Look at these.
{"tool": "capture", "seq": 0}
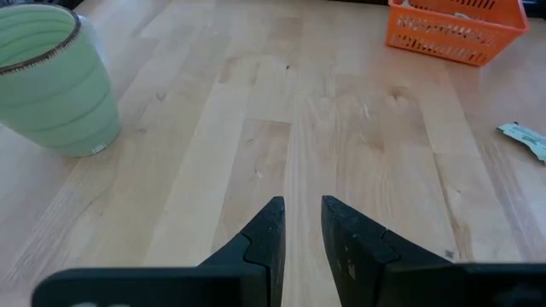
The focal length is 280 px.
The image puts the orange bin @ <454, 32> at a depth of 325 millimetres.
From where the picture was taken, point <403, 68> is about 346 millimetres away.
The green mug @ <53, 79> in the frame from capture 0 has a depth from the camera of 181 millimetres.
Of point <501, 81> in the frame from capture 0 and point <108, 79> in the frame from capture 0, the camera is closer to point <108, 79> in the frame from capture 0.
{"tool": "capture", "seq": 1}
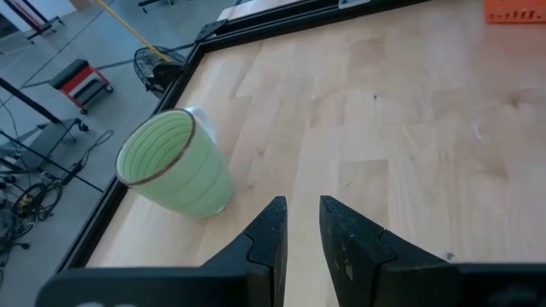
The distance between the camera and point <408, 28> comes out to 383 millimetres.
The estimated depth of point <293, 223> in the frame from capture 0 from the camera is 219 millimetres.
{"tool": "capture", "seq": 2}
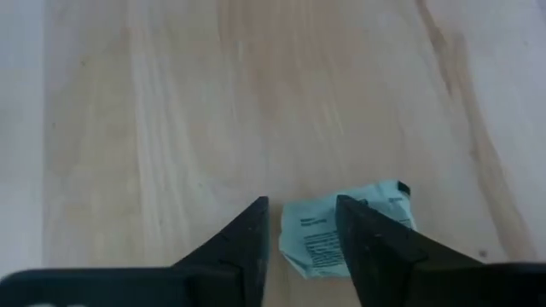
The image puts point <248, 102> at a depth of 121 millimetres.
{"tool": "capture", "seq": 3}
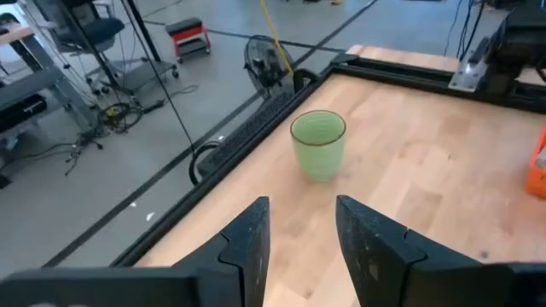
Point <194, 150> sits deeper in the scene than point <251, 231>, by 1923 millimetres.
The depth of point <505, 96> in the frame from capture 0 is 317 millimetres.
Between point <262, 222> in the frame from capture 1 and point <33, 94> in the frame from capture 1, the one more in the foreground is point <262, 222> in the frame from capture 1.
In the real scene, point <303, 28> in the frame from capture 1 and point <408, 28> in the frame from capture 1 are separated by 172 millimetres, point to point.
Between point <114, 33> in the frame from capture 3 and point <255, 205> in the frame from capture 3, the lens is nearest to point <255, 205> in the frame from capture 3.
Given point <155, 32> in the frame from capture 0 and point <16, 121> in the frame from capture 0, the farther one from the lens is point <155, 32> in the frame from capture 0.
